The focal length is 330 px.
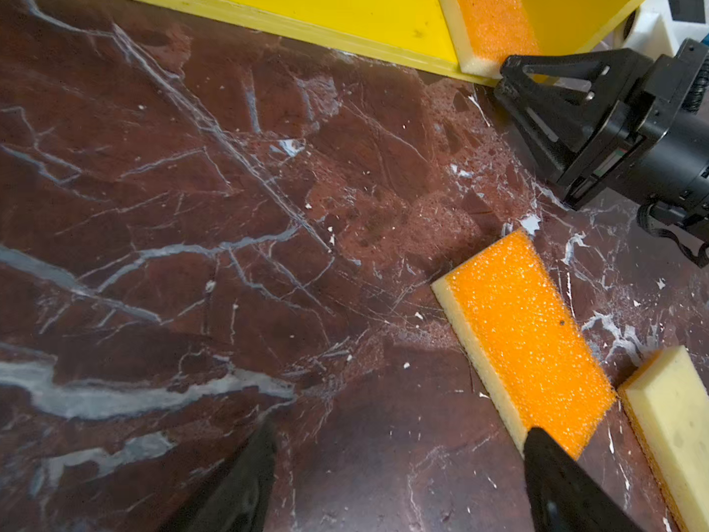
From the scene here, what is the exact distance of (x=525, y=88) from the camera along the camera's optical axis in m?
0.210

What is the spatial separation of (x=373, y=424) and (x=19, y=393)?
12.7 cm

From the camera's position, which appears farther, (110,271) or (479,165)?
(479,165)

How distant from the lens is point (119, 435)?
132mm

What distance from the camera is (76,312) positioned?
13.8 centimetres

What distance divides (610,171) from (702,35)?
0.388 feet

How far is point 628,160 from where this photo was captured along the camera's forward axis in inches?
6.94

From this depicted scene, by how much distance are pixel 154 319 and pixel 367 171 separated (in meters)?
0.124

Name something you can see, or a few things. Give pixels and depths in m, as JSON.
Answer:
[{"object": "shelved orange sponge", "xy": [489, 11], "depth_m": 0.230}, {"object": "loose orange sponge", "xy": [523, 337], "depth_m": 0.180}]

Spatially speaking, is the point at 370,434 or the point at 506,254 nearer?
the point at 370,434

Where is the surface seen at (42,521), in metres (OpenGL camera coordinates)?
(-0.096, -0.074, -0.121)

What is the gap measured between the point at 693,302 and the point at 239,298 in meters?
0.393

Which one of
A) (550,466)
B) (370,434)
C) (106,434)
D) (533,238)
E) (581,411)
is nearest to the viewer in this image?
(550,466)

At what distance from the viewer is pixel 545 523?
0.256 ft

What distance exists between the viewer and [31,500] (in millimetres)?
121

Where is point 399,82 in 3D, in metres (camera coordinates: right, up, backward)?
(0.032, 0.118, -0.226)

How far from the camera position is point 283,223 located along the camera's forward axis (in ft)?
0.564

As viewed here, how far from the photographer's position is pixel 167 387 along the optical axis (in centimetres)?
14.0
